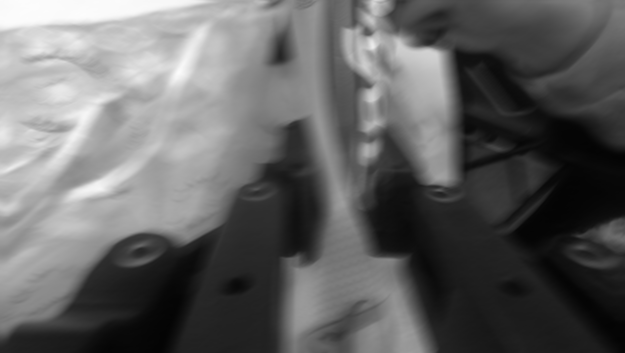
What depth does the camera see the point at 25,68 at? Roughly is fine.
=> 243 millimetres.
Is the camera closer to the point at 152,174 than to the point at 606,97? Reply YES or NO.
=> YES.
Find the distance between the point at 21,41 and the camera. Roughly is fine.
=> 246 millimetres.
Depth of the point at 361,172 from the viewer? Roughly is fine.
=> 92 millimetres.
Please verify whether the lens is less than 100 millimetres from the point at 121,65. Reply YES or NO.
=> NO.
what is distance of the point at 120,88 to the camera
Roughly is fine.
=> 265 millimetres.
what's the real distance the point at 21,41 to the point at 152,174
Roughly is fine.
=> 207 millimetres.
